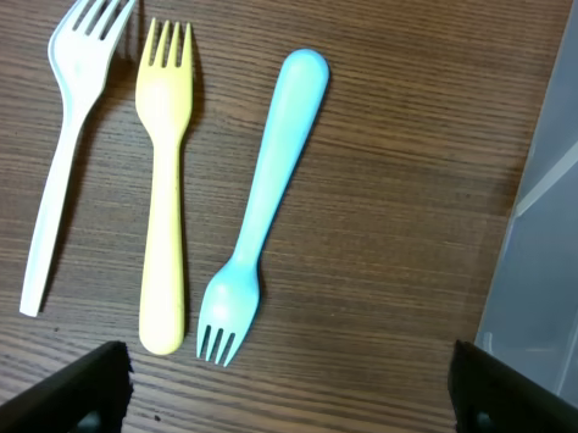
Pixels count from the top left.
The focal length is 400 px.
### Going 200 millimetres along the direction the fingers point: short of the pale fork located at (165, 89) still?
no

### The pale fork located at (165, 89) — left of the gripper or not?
yes

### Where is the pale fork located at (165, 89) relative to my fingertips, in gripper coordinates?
left: 57 millimetres, up: 47 millimetres and forward: 118 millimetres

